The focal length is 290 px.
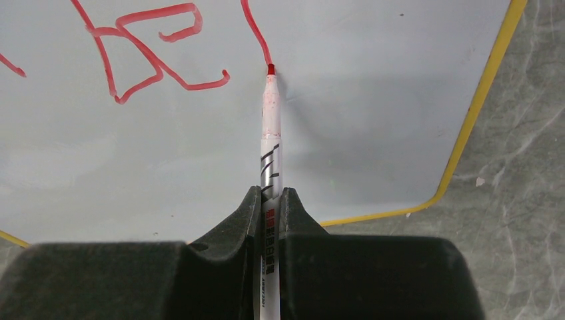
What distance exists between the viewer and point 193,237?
0.259 m

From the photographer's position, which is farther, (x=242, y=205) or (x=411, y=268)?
(x=242, y=205)

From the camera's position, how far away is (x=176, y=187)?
0.665ft

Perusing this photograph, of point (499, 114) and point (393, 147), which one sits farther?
point (499, 114)

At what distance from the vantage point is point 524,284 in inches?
10.81

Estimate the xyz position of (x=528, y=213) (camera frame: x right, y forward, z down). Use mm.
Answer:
(232, 275, 52)

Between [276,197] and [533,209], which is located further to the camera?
[533,209]

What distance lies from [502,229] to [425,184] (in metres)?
0.128

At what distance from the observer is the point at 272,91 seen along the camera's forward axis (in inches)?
5.35

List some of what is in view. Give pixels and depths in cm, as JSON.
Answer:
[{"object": "marker", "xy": [270, 133], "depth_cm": 13.3}]

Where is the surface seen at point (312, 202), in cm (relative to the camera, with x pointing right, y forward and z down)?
(2.0, 22.7, 3.4)

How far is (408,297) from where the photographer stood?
31 millimetres

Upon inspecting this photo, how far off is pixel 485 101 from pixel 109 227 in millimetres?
362

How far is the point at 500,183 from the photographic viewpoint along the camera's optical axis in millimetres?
277

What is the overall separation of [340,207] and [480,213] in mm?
150

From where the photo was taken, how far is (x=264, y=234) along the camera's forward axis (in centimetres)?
12.3

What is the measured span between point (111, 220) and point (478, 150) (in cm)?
33.6

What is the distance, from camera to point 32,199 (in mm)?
201
